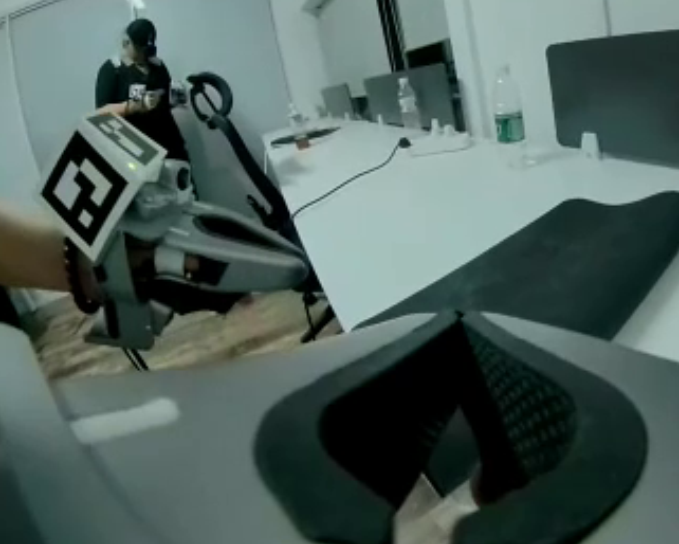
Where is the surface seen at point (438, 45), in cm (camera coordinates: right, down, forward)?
(38.4, -99.1, 113.7)

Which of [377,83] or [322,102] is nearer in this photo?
[377,83]

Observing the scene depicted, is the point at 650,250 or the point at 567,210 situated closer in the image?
the point at 650,250

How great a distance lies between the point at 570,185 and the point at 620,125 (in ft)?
0.539

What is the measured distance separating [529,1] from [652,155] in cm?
50.4

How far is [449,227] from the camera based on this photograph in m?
0.484

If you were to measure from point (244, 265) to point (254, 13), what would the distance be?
2.981 metres

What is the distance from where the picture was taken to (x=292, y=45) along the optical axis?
95.36 inches

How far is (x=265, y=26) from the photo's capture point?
7.598 feet

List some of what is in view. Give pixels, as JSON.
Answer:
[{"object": "mat", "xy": [567, 248]}, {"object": "person", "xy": [134, 70]}]

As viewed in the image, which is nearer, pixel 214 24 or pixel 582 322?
pixel 582 322

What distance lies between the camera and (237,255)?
236 mm

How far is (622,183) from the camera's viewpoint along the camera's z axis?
37.7 cm

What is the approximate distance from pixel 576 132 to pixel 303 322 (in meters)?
1.456

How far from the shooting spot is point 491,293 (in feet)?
1.070

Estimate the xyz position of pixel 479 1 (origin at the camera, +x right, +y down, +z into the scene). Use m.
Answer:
(0.348, -0.760, 0.631)

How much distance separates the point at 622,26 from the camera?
32.8 centimetres

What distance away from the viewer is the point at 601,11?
0.347 metres
